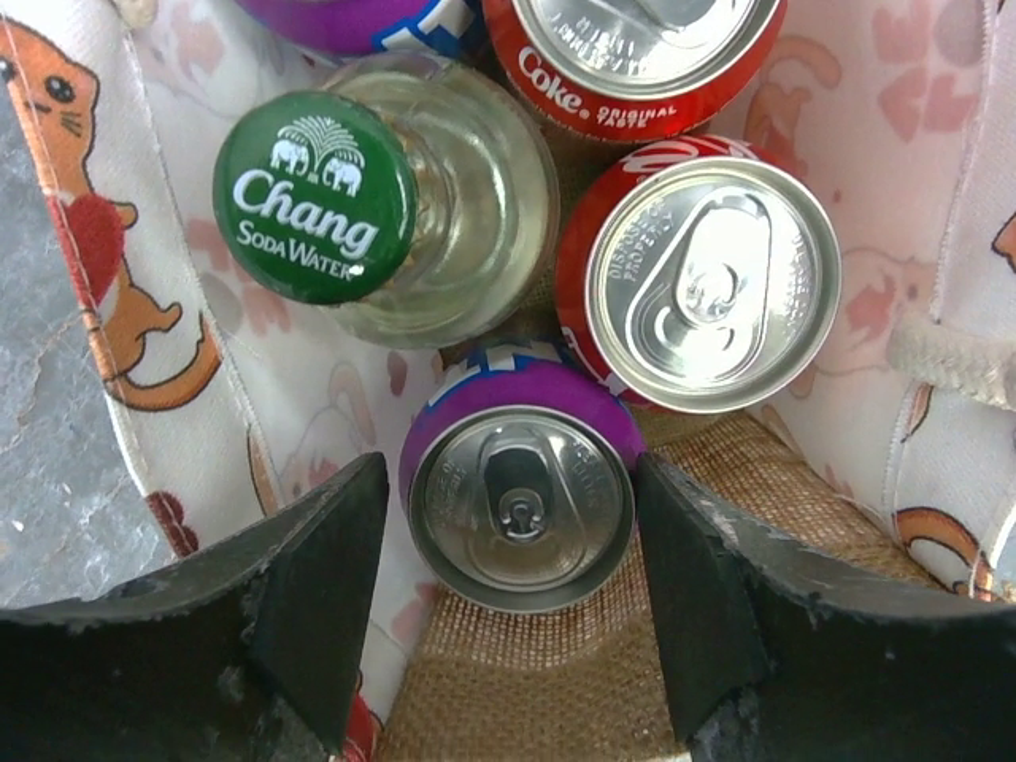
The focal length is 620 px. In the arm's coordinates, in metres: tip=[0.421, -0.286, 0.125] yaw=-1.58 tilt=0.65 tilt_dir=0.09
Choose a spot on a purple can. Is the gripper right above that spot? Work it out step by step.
Purple can: pixel (521, 508)
Where the gripper would land: (507, 459)
Error right in the picture: about 0.004 m
Error up in the picture: about -0.003 m
Picture right, in the arm's axes = (cos(yaw), sin(yaw)) = (cos(-1.58), sin(-1.58)) = (-0.009, -1.000)
Picture up, in the arm's axes = (-sin(yaw), cos(yaw)) = (1.000, -0.009)
Move = error right * picture right + error up * picture up = 0.004 * (-0.009, -1.000) + (-0.003) * (1.000, -0.009) = (-0.003, -0.004) m
Target = tip + move = (0.421, -0.286) + (-0.003, -0.004) = (0.418, -0.290) m
Distance to move = sqrt((-0.003)^2 + (-0.004)^2) = 0.005 m
Lined up (within 0.02 m)? 0.005 < 0.02, so yes
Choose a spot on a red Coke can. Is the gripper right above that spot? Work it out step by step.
Red Coke can: pixel (711, 283)
Where the gripper would land: (507, 459)
Error right in the picture: about 0.043 m
Error up in the picture: about 0.043 m
Picture right, in the arm's axes = (cos(yaw), sin(yaw)) = (cos(-1.58), sin(-1.58)) = (-0.009, -1.000)
Picture up, in the arm's axes = (-sin(yaw), cos(yaw)) = (1.000, -0.009)
Move = error right * picture right + error up * picture up = 0.043 * (-0.009, -1.000) + 0.043 * (1.000, -0.009) = (0.043, -0.043) m
Target = tip + move = (0.421, -0.286) + (0.043, -0.043) = (0.464, -0.329) m
Distance to move = sqrt(0.043^2 + (-0.043)^2) = 0.061 m
Lined up (within 0.02 m)? 0.061 >= 0.02, so no
